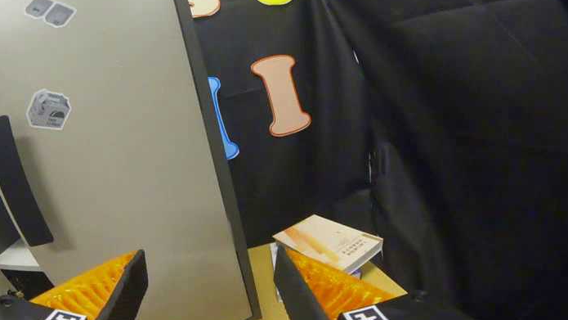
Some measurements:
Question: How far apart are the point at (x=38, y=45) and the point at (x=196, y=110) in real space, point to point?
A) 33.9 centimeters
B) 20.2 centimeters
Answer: B

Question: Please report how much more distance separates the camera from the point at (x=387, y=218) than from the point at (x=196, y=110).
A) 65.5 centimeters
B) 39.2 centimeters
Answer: A

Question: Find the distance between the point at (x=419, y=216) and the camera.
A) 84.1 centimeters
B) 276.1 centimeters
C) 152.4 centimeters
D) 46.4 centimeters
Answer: A

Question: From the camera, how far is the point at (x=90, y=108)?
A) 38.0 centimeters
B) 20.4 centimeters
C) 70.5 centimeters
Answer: B

